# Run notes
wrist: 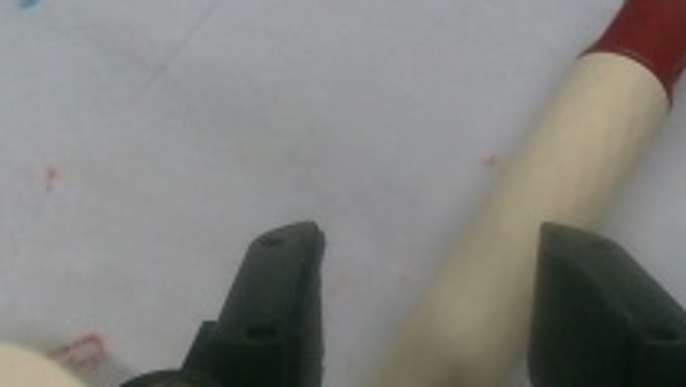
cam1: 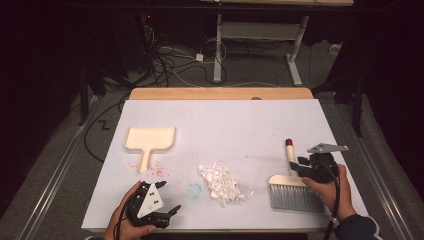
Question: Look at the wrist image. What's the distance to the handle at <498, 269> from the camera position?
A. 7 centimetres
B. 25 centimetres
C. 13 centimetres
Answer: C. 13 centimetres

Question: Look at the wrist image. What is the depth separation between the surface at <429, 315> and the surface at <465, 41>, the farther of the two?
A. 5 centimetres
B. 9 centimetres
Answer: A. 5 centimetres

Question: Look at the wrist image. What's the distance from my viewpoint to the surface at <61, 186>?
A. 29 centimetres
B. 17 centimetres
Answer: B. 17 centimetres

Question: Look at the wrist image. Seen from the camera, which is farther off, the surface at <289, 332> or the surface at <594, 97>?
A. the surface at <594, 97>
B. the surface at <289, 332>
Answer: A. the surface at <594, 97>

